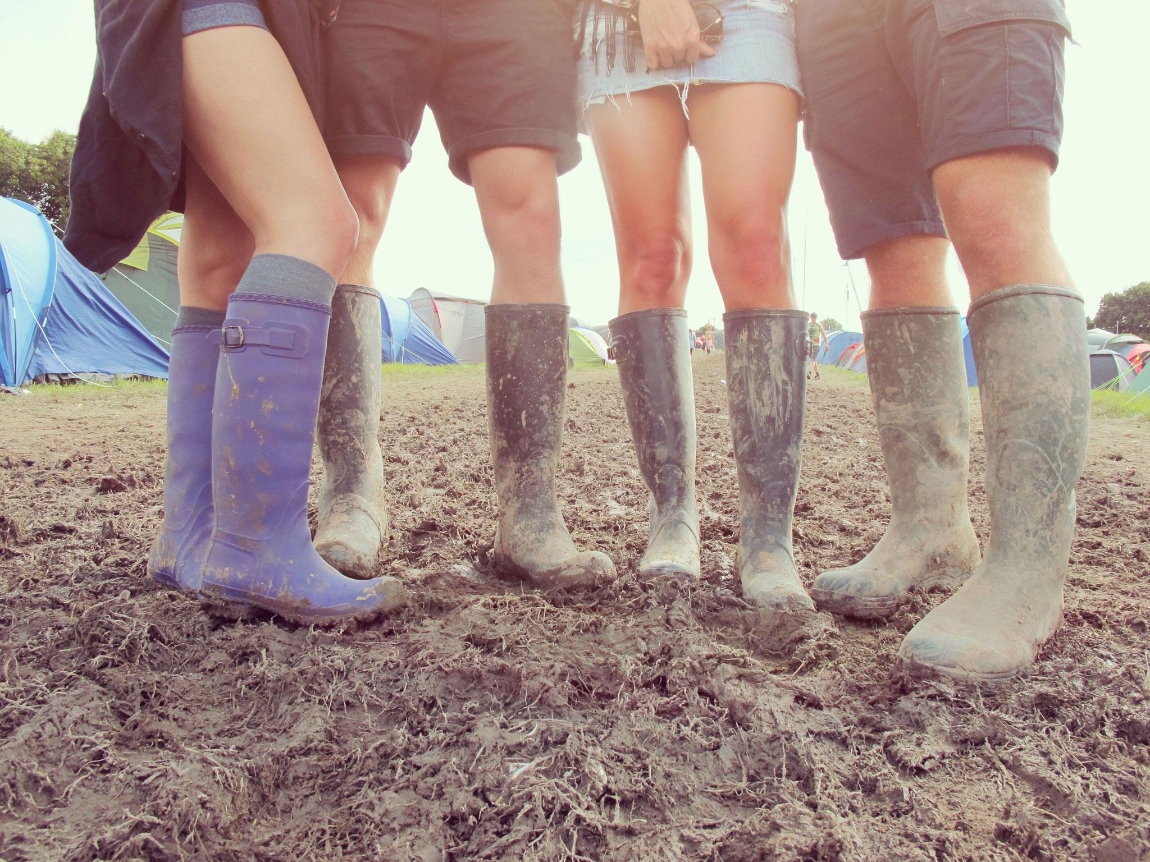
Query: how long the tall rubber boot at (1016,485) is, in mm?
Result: Roughly 434 millimetres.
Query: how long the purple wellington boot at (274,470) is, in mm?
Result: Roughly 377 millimetres.
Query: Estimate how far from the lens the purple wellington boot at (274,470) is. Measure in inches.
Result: Around 39.4 inches.
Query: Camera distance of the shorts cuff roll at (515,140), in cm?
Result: Somewhere near 121.3 centimetres.
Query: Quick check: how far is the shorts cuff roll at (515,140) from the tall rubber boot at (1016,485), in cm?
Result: Just about 77.5 centimetres.
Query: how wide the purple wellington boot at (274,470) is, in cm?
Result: Around 11.4 centimetres, I'd say.
